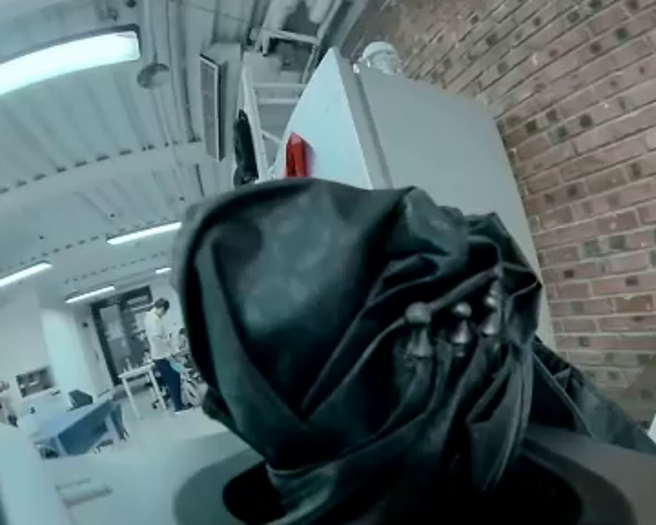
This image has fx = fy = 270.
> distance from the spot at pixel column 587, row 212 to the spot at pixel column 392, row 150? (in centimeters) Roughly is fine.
59 cm or so.
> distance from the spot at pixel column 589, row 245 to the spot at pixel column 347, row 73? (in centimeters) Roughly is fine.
77 cm or so.
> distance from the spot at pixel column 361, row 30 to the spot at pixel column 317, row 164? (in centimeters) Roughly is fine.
134 cm or so.
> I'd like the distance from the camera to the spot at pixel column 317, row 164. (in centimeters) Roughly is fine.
62 cm.
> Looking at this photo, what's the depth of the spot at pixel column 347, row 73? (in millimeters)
About 501 mm.
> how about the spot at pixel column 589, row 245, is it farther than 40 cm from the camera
Yes
